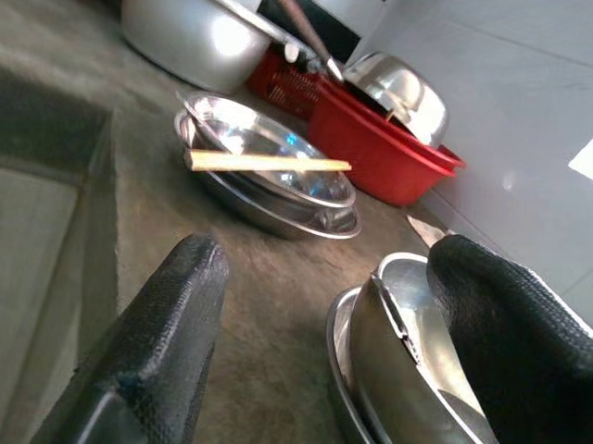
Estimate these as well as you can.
The spot at pixel (192, 328) lies at roughly 0.069 m from the camera.
Between the spot at pixel (153, 215) and the spot at pixel (417, 247), the nearer to the camera turns out to be the spot at pixel (153, 215).
The spot at pixel (178, 204) appears at a camera distance of 0.264 m.
Between the spot at pixel (296, 213) and the spot at pixel (389, 339), the object deeper in the scene is the spot at pixel (296, 213).
The spot at pixel (19, 249) has a depth from the camera of 0.387 m.
The estimated distance from the spot at pixel (19, 249) to the spot at pixel (178, 204) is 0.243 m.
Measured point to point, the spot at pixel (417, 247) and the spot at pixel (296, 213) are 0.279 m apart.
distance from the spot at pixel (192, 328) to the spot at pixel (153, 215) is roughly 0.185 m
